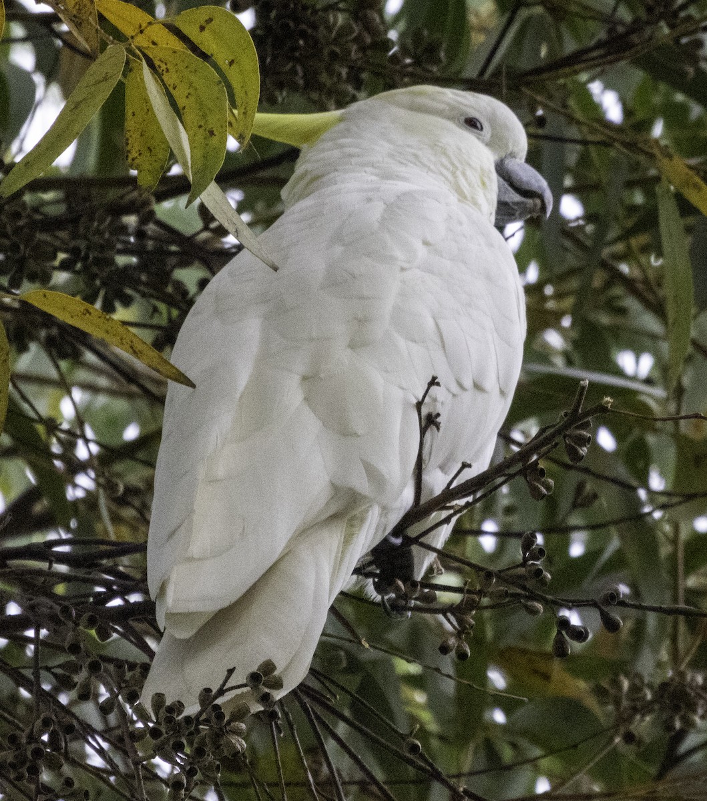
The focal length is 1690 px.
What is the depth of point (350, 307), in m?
1.046
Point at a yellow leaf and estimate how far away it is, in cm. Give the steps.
Position in the image: (183, 157)
Opposite edges: (143, 65), (272, 268)
Apparent size = sqrt((272 - 143)^2 + (268 - 65)^2) = 241 px
Physical size: about 12.3 cm
Depth = focal length * physical size / apparent size = 1690 * 12.3 / 241 = 86.3 cm
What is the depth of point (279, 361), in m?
1.016
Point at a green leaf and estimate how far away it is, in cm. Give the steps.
Position in the image: (675, 282)
Opposite edges: (663, 181), (673, 386)
Apparent size = sqrt((673 - 663)^2 + (386 - 181)^2) = 205 px
Physical size: about 15.3 cm
Depth = focal length * physical size / apparent size = 1690 * 15.3 / 205 = 126.1 cm
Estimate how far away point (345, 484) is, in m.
0.973
